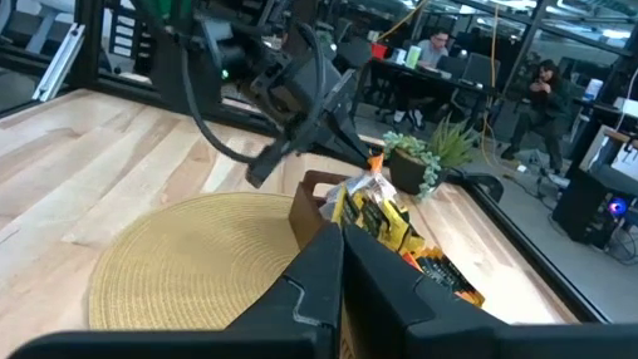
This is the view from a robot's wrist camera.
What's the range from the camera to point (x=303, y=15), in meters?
Around 0.363 meters
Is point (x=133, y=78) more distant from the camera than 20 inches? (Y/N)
Y
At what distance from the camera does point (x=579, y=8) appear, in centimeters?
Around 381.2 centimeters
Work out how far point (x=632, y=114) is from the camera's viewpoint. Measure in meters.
Around 3.586 meters
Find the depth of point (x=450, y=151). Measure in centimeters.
Around 65.3 centimeters
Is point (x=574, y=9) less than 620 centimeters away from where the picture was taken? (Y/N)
Y
